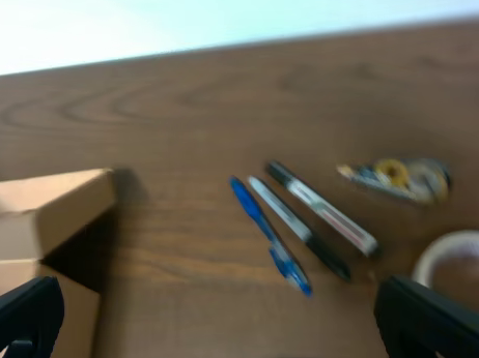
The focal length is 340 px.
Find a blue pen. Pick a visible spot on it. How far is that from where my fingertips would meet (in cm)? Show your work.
Where the fingertips would meet: pixel (213, 300), depth ≈ 9.5 cm
Blue pen: pixel (287, 267), depth ≈ 30.1 cm
Ahead = object depth − fingertip depth = 30.1 − 9.5 = 20.6 cm
Right of the fingertips ≈ 6.6 cm
Down from the fingertips ≈ 4.6 cm
Straight-line distance = √(ahead² + right² + down²) = √(20.6² + 6.6² + 4.6²) = 22.1 cm
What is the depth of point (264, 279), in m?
0.308
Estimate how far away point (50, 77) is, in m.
0.569
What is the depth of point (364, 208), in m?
0.322
